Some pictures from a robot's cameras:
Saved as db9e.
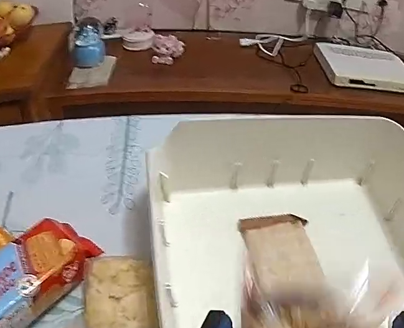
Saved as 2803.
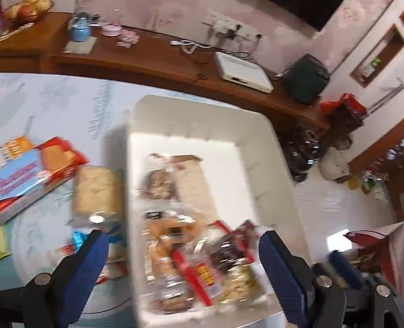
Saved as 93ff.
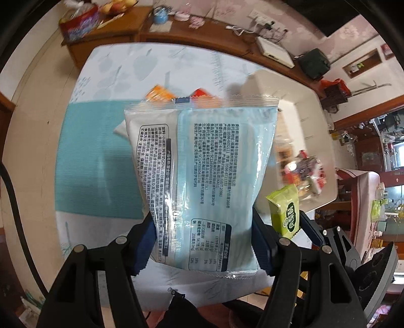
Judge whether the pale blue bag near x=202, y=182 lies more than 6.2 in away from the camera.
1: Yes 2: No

2

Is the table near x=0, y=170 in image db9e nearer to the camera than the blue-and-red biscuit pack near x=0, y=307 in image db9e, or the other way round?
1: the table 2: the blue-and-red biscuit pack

2

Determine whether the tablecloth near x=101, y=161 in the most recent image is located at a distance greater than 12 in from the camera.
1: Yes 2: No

2

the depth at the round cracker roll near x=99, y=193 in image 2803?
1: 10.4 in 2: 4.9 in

1

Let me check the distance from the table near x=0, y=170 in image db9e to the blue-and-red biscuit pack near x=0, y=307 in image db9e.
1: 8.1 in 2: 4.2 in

1

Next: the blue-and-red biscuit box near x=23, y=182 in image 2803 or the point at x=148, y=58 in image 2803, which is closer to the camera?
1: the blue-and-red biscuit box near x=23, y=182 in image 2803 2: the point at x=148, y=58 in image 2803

1

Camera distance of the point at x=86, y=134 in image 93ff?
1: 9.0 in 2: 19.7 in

1

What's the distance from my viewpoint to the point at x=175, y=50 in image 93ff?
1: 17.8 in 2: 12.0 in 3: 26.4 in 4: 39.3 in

2

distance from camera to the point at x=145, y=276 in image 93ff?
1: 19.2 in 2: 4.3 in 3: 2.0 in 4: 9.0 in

4

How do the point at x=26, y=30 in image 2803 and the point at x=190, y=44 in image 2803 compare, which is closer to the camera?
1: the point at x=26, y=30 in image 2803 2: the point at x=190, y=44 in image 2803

1

